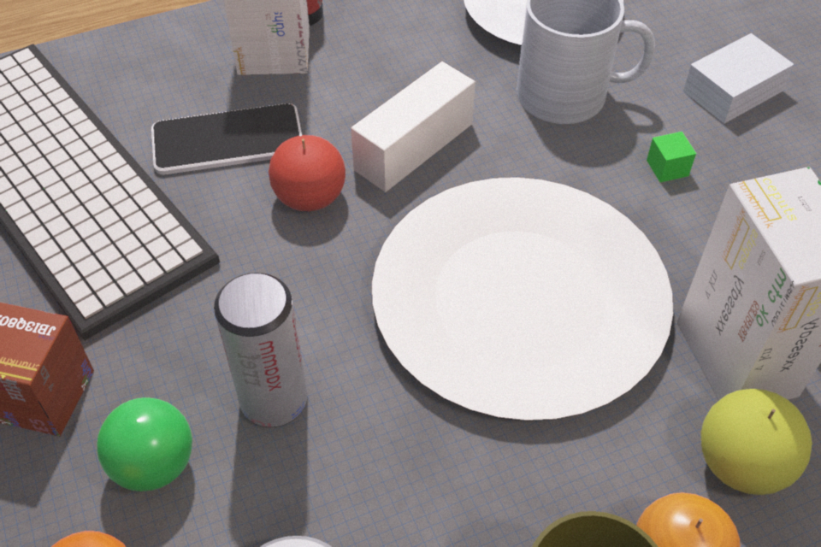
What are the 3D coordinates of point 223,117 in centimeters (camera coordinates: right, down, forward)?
(-18.1, -15.2, 95.2)

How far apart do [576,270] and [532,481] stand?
20.2 cm

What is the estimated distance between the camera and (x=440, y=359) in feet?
2.56

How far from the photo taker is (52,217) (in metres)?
0.86

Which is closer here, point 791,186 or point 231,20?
point 791,186

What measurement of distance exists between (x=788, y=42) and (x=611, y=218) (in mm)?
340

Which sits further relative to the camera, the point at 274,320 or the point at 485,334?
the point at 485,334

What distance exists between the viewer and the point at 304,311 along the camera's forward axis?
0.82m

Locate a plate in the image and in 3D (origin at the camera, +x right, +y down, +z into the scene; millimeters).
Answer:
(522, 298), at (95, 21, 826)

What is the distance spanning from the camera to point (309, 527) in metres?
0.71

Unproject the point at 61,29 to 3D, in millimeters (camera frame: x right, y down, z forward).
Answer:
(-752, -526, 2113)

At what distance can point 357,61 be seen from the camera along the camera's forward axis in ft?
3.33

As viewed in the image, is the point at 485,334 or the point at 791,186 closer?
the point at 791,186

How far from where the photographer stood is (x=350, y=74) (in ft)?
3.29

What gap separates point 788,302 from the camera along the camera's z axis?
64.4cm

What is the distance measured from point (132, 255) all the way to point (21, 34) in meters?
1.49

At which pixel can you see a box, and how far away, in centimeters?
(760, 288), 67.1 centimeters

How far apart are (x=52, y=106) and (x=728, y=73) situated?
65.7 cm

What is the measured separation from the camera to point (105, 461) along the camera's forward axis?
0.69m
